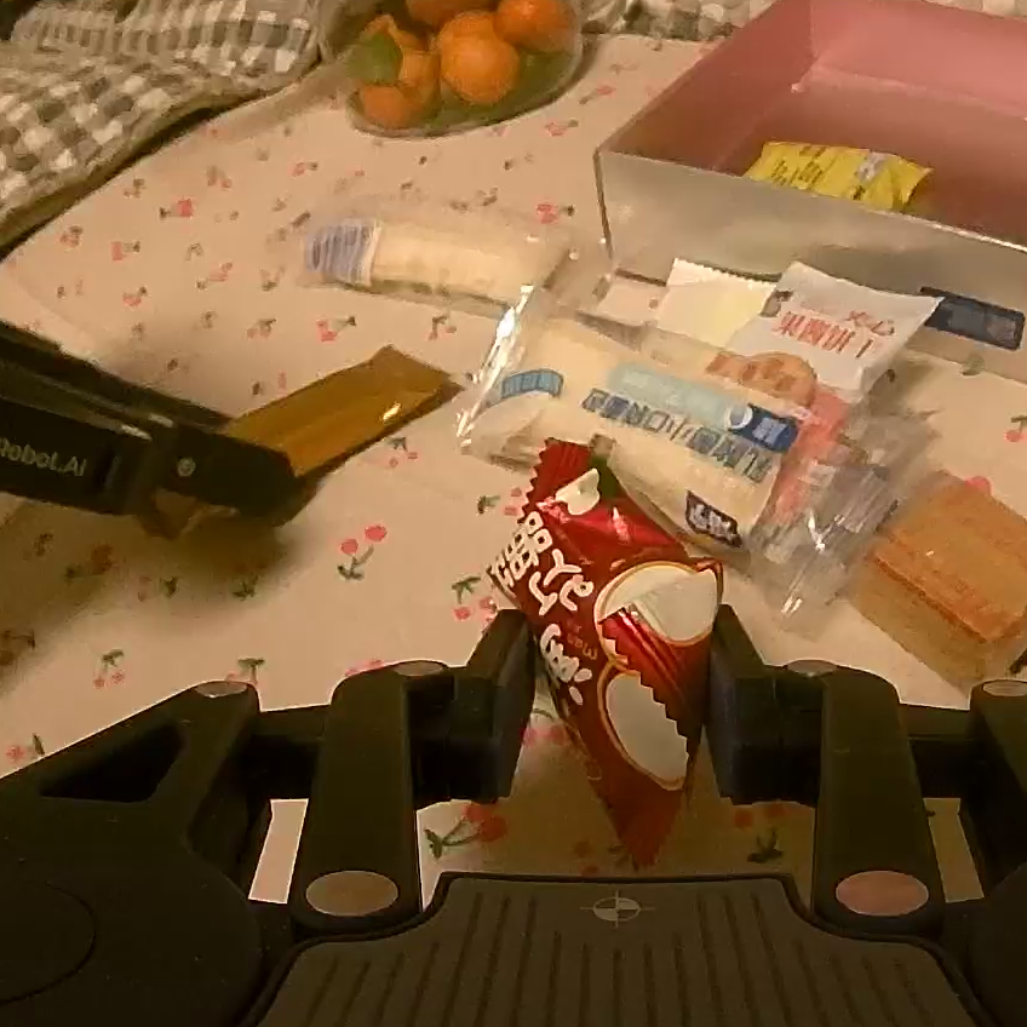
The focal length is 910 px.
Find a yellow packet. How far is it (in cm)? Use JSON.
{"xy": [875, 178], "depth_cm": 29.9}
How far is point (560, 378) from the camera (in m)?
0.233
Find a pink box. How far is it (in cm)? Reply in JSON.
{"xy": [1023, 119], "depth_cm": 36.9}
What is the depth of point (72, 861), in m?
0.053
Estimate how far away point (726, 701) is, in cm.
10.5
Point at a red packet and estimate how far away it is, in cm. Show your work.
Pixel: (619, 610)
Edges: (549, 678), (720, 594)
Span in the image = sqrt((720 - 549)^2 + (678 - 594)^2) = 191 px
Real span ≈ 2.7 cm
Depth = focal length * real span / span in the image = 910 * 2.7 / 191 = 12.9 cm
